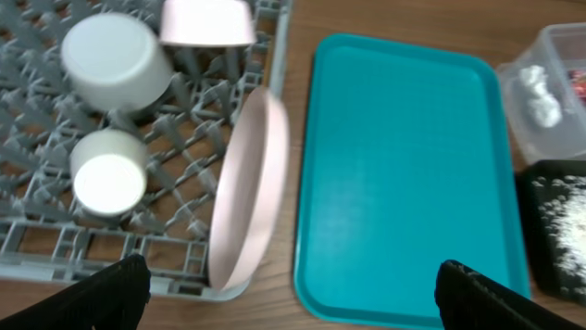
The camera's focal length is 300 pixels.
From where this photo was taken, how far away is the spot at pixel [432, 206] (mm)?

413 millimetres

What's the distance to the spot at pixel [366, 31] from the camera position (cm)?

50.4 centimetres

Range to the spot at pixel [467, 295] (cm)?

7.9 centimetres

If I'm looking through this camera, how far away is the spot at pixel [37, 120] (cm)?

34.2 centimetres

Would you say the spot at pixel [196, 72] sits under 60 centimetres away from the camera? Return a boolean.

true

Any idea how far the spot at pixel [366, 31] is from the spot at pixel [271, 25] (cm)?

16.0 centimetres

